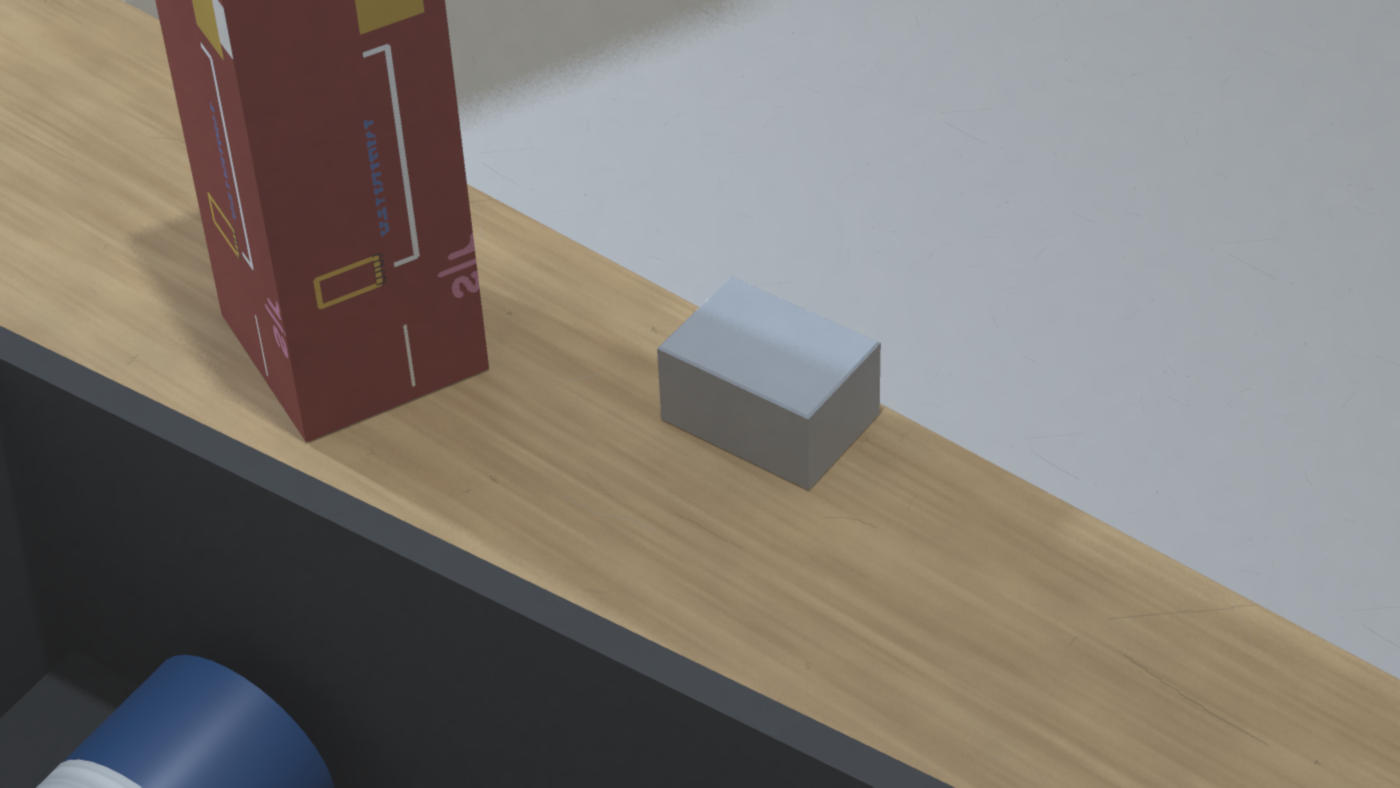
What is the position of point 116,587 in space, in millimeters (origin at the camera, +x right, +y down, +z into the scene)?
(-158, 52, 737)

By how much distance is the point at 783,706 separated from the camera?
0.60 metres

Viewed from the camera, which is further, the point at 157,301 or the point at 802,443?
the point at 157,301

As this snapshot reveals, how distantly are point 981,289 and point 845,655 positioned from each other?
4.789 feet

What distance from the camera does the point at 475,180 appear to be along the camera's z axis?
2.33 meters

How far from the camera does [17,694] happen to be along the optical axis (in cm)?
76.3

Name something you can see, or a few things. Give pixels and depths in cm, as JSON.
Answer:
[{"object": "block", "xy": [769, 381], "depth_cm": 80.6}]

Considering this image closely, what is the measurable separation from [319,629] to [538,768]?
2.67 inches

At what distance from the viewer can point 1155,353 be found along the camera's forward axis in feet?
7.05

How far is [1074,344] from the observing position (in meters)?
2.16

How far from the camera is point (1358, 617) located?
1947mm

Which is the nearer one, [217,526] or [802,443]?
[217,526]

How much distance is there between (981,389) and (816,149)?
1.060 feet

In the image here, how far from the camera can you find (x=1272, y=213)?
7.429 feet

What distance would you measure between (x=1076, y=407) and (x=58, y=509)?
145.6 cm

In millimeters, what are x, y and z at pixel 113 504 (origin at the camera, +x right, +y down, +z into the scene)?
(-152, 29, 708)

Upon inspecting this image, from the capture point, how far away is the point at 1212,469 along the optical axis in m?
2.06

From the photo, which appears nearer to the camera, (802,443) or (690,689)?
(690,689)
